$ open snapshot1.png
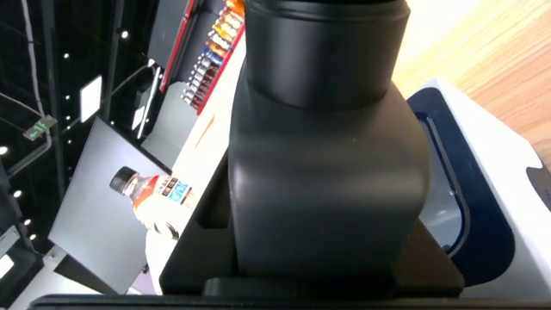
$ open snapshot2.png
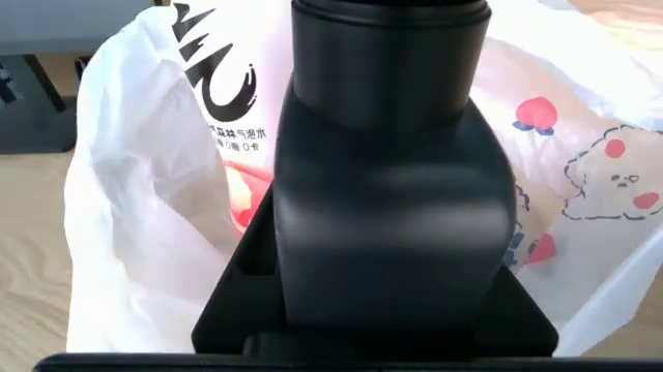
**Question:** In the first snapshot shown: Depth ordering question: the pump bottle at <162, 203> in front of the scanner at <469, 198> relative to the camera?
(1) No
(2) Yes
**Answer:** (1) No

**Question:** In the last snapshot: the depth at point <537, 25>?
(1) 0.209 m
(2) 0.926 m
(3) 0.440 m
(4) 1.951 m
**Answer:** (1) 0.209 m

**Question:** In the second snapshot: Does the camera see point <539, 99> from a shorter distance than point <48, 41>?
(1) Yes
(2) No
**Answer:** (1) Yes

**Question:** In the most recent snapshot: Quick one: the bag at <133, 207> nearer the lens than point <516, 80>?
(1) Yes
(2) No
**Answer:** (1) Yes

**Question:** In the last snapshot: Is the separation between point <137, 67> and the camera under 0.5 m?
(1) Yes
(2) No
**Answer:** (1) Yes

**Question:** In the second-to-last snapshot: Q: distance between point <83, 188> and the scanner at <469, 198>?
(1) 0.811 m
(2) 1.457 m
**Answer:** (1) 0.811 m

